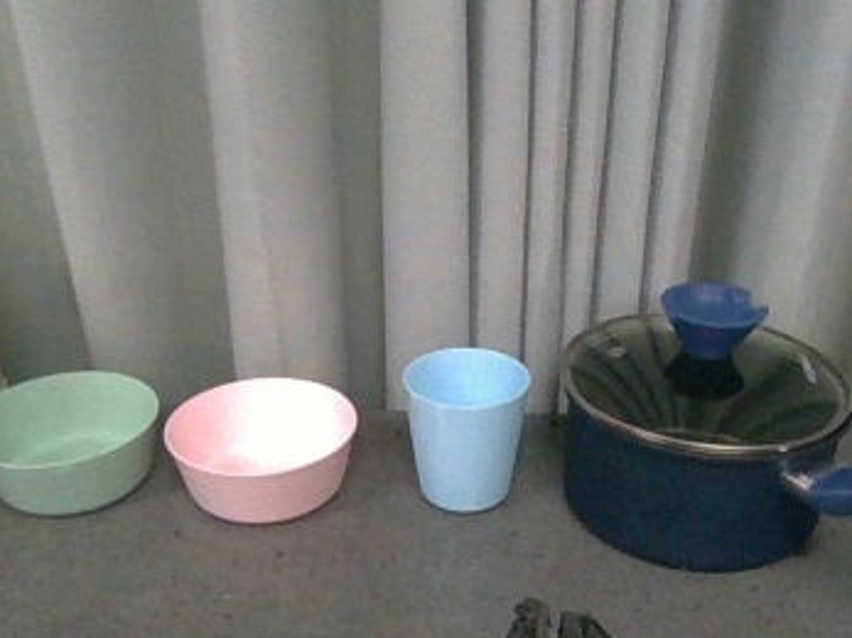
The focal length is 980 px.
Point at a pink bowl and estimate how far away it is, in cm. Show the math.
Location: (261, 447)
Endpoints: (168, 450), (349, 450)
Apparent size = 349 - 168 = 181 px
Actual size ~ 11.1 cm
Depth = focal length * actual size / apparent size = 980 * 11.1 / 181 = 60.1 cm
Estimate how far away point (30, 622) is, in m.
0.517
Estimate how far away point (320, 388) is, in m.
0.648
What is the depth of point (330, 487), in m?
0.601
